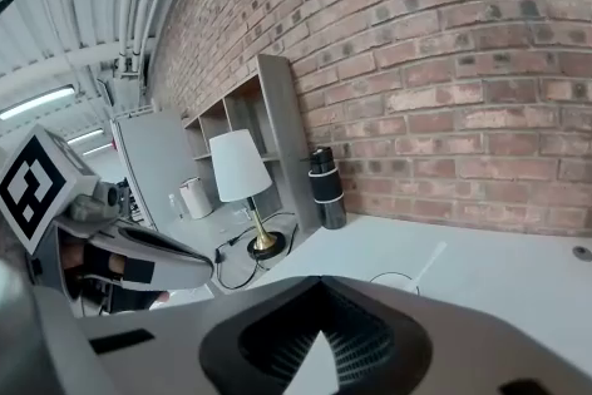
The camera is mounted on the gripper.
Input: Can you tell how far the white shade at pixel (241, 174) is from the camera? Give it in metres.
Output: 0.468m.
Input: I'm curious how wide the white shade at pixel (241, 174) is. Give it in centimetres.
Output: 12.8cm.
